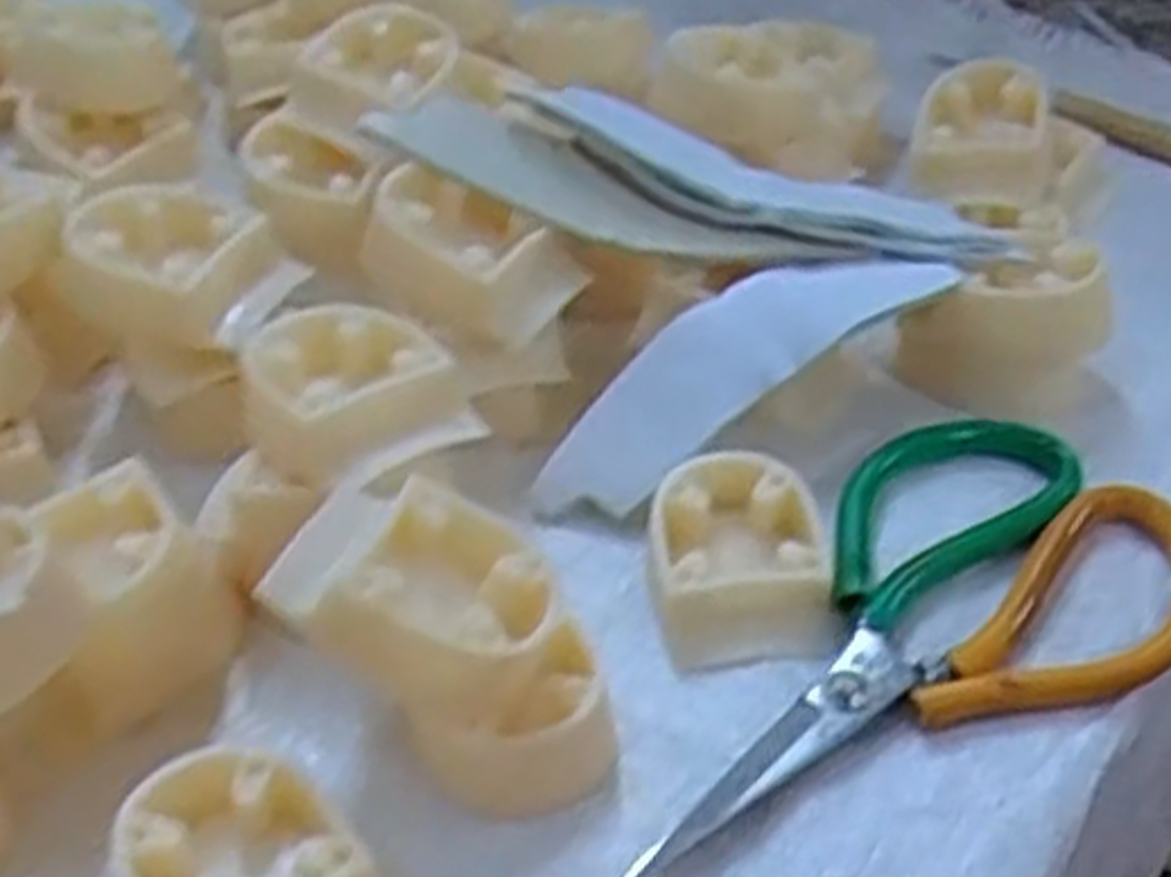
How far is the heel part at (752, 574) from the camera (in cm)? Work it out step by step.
Edge pixels: (742, 450), (742, 664)
Actual size ≈ 5.7 cm
Size in pixels = 664 - 450 = 214 px
Focal length ≈ 1510 px
Depth = focal length · actual size / size in pixels = 1510 · 5.7 / 214 = 40.2 cm
